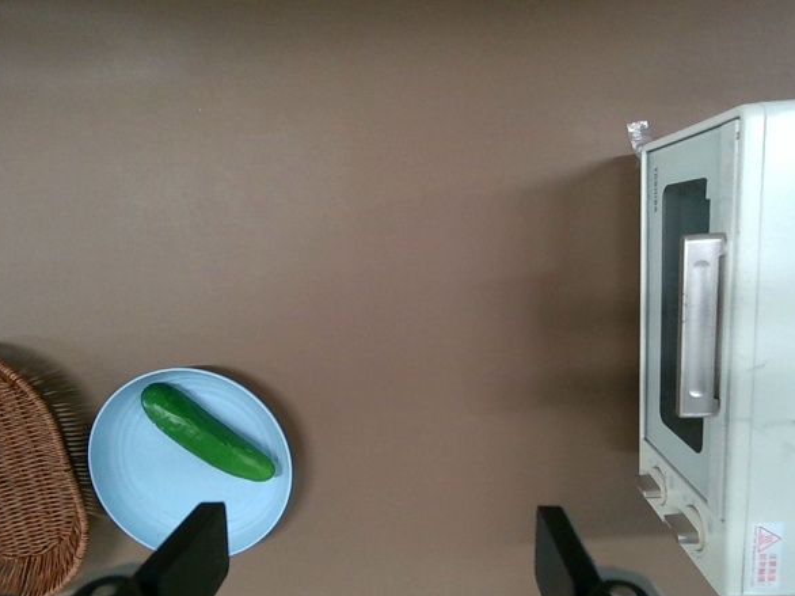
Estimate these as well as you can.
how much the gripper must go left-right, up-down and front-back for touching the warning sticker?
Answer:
right 10.2 inches / down 4.9 inches / forward 8.3 inches
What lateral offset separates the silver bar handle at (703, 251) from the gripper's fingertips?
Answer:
right 8.0 inches
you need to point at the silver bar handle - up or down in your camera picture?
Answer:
up
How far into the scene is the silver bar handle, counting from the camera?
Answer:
around 14.3 inches
